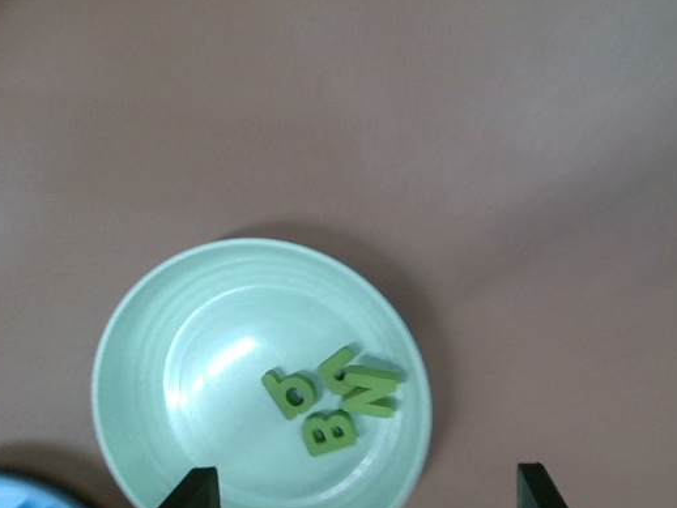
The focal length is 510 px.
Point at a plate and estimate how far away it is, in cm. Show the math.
Location: (234, 311)
Endpoints: (115, 310), (411, 492)
Span in pixels = √((411 - 115)² + (492 - 310)²) = 347 px
Physical span ≈ 19.8 cm
Depth = focal length × physical span / span in pixels = 510 × 19.8 / 347 = 29.1 cm
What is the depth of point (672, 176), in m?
0.28
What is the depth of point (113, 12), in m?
0.29
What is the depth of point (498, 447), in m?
0.31
